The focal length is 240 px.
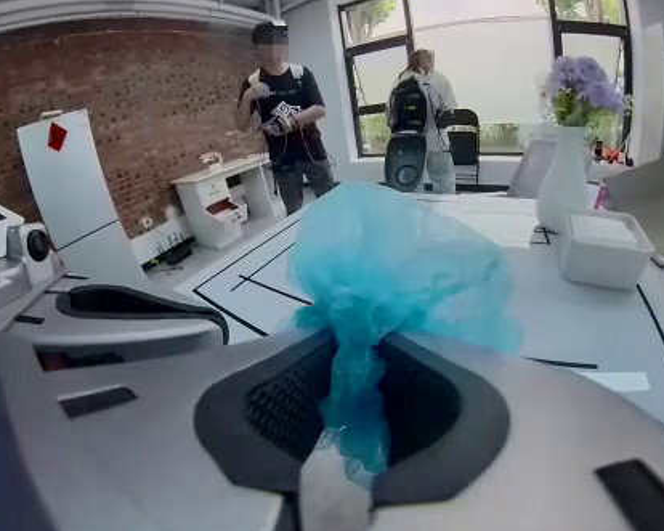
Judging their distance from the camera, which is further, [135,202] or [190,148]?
[190,148]

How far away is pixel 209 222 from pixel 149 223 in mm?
689

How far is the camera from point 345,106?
9.179ft

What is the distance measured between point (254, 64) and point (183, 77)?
3.656 ft

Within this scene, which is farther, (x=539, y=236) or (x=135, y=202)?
(x=135, y=202)

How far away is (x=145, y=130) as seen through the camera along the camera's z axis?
1.917m

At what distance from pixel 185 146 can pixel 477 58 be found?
350.2 cm

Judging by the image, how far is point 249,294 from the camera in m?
0.417

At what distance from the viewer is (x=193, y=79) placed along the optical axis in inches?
82.05

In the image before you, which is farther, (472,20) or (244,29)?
(244,29)

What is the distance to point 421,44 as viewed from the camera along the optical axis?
199.3cm

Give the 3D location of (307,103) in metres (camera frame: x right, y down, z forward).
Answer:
(-0.163, -0.910, 1.189)

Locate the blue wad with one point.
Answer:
(392, 263)

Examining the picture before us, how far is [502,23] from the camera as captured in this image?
1397 mm

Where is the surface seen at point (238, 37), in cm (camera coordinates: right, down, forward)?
(-136.4, -289.8, 225.8)

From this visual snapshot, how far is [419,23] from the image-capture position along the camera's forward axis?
1.839 metres

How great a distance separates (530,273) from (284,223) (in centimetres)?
55.9

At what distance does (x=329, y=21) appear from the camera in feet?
6.910
